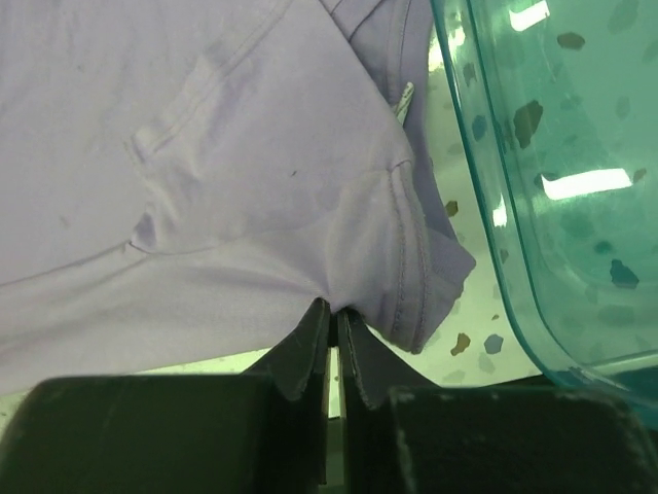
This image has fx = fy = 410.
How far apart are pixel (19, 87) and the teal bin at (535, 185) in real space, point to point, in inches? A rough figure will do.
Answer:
16 in.
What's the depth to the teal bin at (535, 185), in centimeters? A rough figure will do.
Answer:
24 cm.
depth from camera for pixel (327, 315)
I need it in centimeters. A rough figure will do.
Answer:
12 cm.
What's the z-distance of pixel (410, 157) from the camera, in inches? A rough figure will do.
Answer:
9 in.
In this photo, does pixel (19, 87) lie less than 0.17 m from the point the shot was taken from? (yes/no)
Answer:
No.
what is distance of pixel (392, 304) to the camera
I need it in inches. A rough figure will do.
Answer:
6 in.
